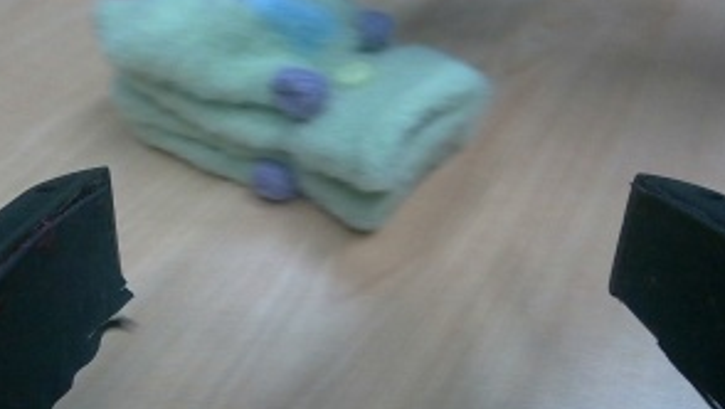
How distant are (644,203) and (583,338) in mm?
64

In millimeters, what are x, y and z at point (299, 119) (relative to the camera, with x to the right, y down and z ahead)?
(-18, -25, 153)

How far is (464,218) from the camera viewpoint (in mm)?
169

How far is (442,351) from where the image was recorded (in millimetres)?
139

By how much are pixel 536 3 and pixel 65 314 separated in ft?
0.843

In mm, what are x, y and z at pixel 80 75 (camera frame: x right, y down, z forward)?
(-117, -53, 209)

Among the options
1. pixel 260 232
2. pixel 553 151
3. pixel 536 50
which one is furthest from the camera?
pixel 536 50

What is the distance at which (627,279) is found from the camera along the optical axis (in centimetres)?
9.7

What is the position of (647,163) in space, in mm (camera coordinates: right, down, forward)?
(96, -14, 190)

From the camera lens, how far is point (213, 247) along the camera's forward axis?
15.5 centimetres

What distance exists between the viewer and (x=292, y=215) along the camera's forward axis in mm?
165

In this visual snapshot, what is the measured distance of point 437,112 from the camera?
15.7 centimetres

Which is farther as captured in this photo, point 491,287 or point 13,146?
point 13,146

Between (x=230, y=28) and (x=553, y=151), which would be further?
(x=553, y=151)

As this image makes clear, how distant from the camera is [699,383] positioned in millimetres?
84

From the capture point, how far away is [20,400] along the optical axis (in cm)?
6.5

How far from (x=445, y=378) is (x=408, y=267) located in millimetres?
33

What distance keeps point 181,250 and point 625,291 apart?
0.372 ft

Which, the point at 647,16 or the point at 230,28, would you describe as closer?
the point at 230,28

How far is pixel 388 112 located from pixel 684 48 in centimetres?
16.9

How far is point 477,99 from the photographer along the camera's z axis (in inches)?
6.51

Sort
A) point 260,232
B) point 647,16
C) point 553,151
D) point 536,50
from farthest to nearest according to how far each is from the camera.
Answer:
point 647,16 → point 536,50 → point 553,151 → point 260,232
